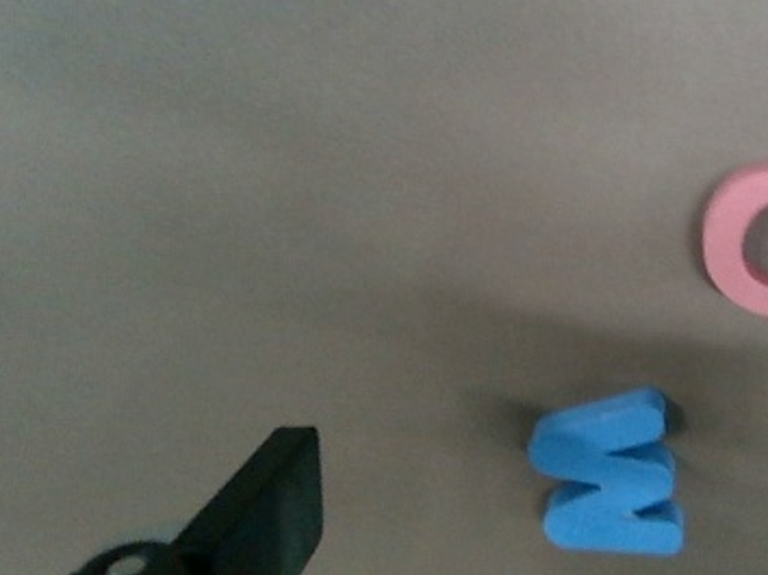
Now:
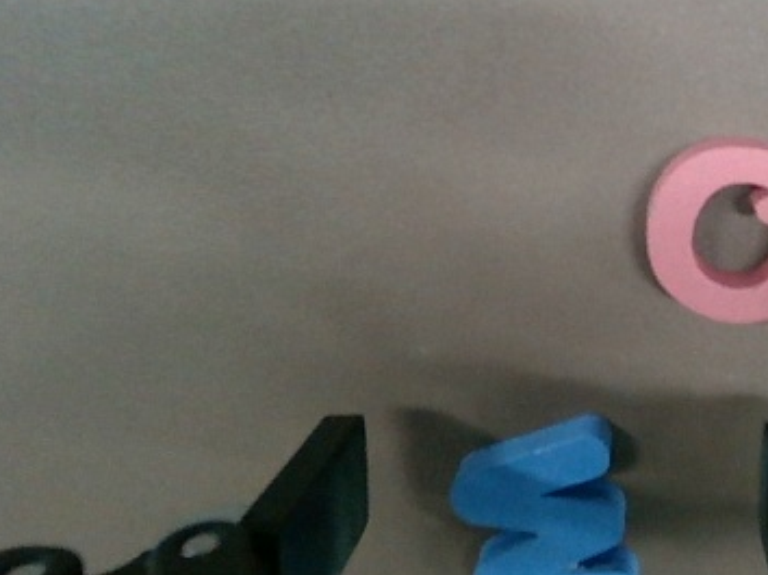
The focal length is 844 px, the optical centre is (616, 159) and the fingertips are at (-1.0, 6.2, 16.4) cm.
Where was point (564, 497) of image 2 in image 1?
[623, 457]
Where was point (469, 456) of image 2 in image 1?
[542, 419]
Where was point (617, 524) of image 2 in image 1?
[667, 481]
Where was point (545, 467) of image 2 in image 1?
[607, 432]
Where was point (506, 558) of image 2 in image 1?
[572, 506]
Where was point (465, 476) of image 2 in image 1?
[539, 435]
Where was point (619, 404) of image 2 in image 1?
[672, 379]
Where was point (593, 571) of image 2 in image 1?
[646, 520]
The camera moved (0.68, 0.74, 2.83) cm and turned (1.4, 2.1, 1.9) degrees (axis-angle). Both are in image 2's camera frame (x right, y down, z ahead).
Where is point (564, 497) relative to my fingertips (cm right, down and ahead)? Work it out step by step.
Match in image 1: (623, 457)
Lens distortion: small
Without the rotation = (623, 457) rotated by (-1.4, -2.1, -1.9) degrees = (602, 481)
Shift in x = 602 - 564 = 38 px
Pixels from centre = 602 - 616 = -14 px
Depth = (focal length * move right - pixels from centre * move ahead) / shift = (844 * 0.68 - (-14) * 2.83) / 38 = (573.92 - (-39.62)) / 38 = 613.54 / 38 = 16.1 cm
Right of the camera = (x - centre x) * depth / focal length = (564 - 616) * 16.1 / 844 = -1.0 cm
Down from the camera = (y - centre y) * depth / focal length = (497 - 159) * 16.1 / 844 = 6.4 cm
Offset = (right, down, depth) - fingertips = (-1.0, 6.4, 16.1) - (-1.0, 6.2, 16.4) = (0.0, 0.2, -0.3) cm
Would the fingertips close on that exact spot? yes
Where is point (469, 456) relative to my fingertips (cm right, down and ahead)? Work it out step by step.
Match in image 1: (542, 419)
Lens distortion: small
Without the rotation = (542, 419) rotated by (-1.4, -2.1, -1.9) degrees = (519, 446)
Shift in x = 519 - 469 = 50 px
Pixels from centre = 519 - 616 = -97 px
Depth = (focal length * move right - pixels from centre * move ahead) / shift = (844 * 0.68 - (-97) * 2.83) / 50 = (573.92 - (-274.51)) / 50 = 848.43 / 50 = 17.0 cm
Right of the camera = (x - centre x) * depth / focal length = (469 - 616) * 17.0 / 844 = -3.0 cm
Down from the camera = (y - centre y) * depth / focal length = (456 - 159) * 17.0 / 844 = 6.0 cm
Offset = (right, down, depth) - fingertips = (-3.0, 6.0, 17.0) - (-1.0, 6.2, 16.4) = (-2.0, -0.2, 0.6) cm
Would the fingertips close on that exact spot? maybe
